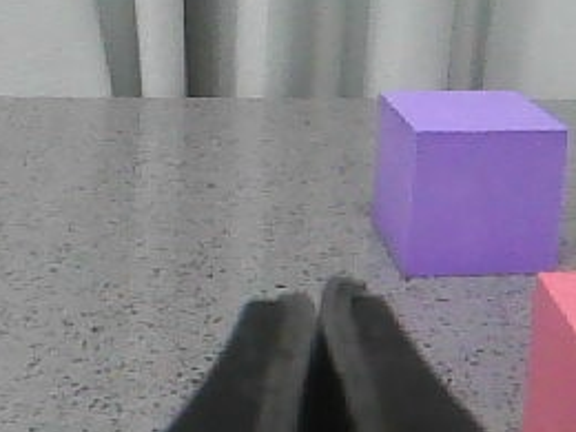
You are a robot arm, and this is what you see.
Prompt: Cutting the print down the middle and keeping only the left piece, would you still have most of the purple cube at (470, 176)?
Response: no

Prompt: Which half, top or bottom, does the purple cube at (470, 176) occupy after the frame is given a three-quarter turn clockwise?
Response: top

